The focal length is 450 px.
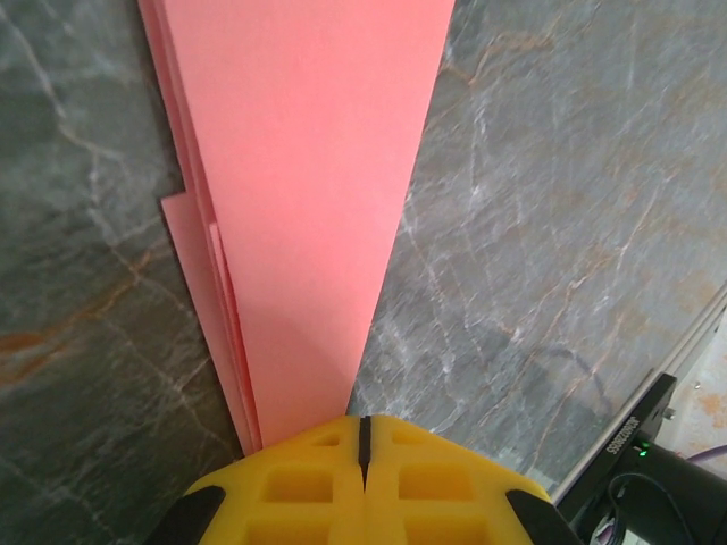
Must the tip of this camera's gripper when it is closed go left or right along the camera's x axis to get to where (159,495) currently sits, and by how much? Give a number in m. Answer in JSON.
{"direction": "left", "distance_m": 0.032}

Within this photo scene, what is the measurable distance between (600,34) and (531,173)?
4.1cm

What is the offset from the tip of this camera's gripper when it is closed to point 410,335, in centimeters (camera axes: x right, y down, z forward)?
(1.1, -2.1, 0.8)

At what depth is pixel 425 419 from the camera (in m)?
0.12

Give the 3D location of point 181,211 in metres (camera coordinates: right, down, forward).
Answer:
(-0.022, -0.008, 0.056)

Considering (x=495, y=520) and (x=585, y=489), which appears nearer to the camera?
(x=495, y=520)

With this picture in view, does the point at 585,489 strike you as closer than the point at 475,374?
No

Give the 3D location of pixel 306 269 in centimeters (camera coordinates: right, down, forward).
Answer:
(-0.8, -0.1, 7.0)

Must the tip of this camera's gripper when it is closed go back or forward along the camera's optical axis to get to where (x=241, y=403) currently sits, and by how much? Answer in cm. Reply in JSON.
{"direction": "back", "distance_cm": 2.1}

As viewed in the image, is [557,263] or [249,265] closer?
[249,265]

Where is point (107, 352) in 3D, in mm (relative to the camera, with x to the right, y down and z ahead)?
(-32, 10, 57)

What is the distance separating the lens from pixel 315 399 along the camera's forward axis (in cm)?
8.0

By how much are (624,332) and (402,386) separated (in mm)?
181

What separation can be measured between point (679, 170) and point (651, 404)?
0.21 meters

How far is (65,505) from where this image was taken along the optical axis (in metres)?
0.06

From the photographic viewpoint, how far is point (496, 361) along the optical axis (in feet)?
0.45

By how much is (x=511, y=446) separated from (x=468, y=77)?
0.467 ft

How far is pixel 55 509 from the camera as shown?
0.06 metres

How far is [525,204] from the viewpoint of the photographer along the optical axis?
0.385 feet

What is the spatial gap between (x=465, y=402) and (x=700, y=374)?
1.825ft

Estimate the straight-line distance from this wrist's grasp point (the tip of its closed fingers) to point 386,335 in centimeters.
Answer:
2.2

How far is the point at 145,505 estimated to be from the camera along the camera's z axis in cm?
6.8

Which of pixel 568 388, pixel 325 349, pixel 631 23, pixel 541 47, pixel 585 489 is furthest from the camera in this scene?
pixel 585 489

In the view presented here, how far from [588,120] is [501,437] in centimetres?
11.0

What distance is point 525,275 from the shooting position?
0.13m

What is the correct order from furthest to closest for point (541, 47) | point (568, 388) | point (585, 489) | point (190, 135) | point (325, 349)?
point (585, 489) > point (568, 388) > point (541, 47) > point (325, 349) > point (190, 135)

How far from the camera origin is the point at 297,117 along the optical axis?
0.06m
